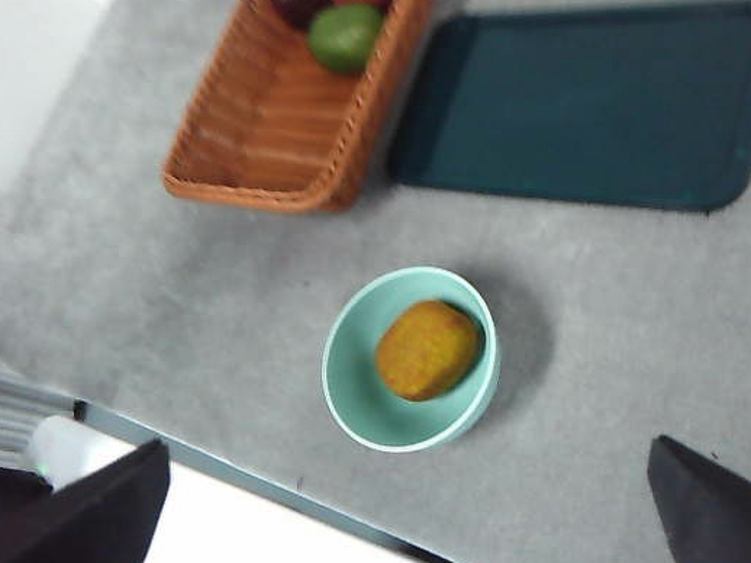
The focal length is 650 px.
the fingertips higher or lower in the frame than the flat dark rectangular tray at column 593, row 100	Lower.
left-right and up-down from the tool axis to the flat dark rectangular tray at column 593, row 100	Right 13.3 cm / up 3.6 cm.
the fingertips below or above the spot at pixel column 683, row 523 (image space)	Above.
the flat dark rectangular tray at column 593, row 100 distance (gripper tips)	41.3 cm.
